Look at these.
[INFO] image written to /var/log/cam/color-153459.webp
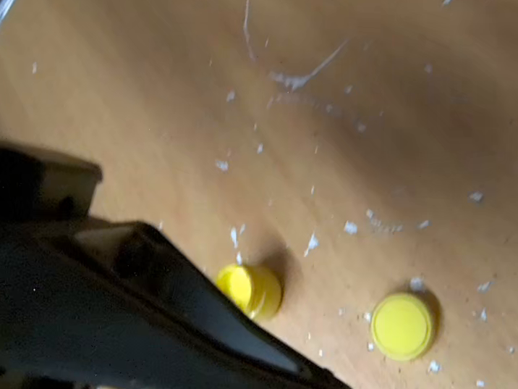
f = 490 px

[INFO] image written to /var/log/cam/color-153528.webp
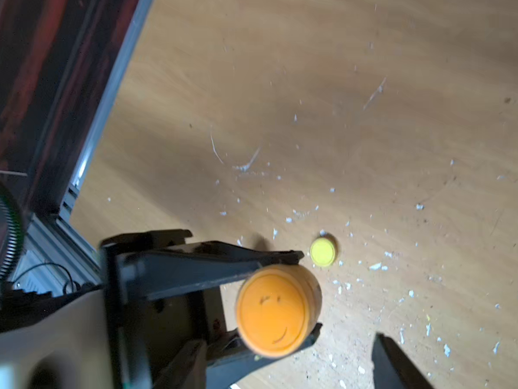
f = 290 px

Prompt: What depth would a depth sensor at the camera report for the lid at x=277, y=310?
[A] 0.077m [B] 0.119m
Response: [B]

